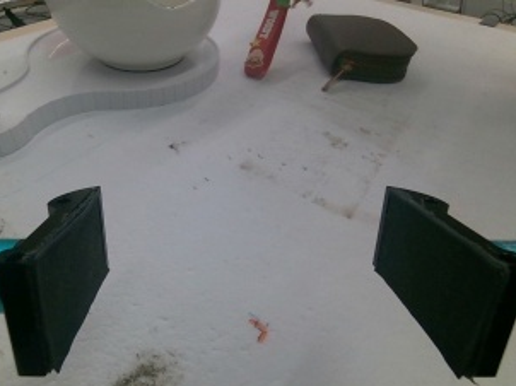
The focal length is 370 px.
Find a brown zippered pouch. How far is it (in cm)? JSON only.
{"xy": [366, 50], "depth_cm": 32.5}
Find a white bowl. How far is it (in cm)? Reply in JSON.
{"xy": [139, 35], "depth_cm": 26.0}
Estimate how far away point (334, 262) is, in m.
0.187
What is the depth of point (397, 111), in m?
0.309
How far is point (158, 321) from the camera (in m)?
0.157
